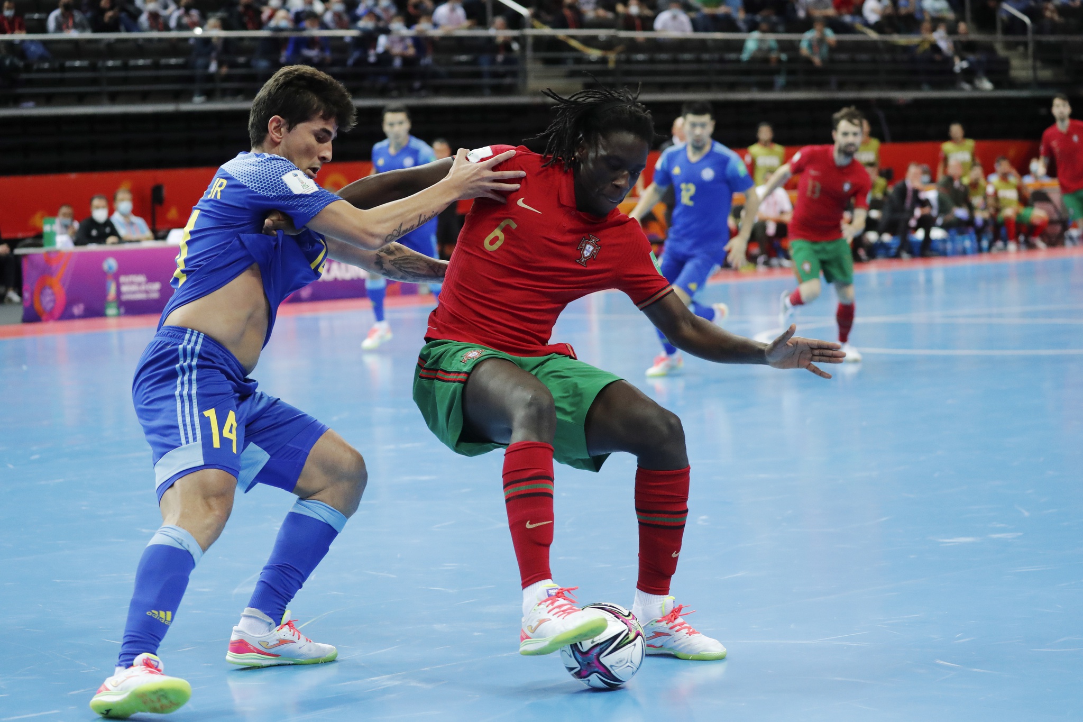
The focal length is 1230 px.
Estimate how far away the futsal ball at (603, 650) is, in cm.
326.0
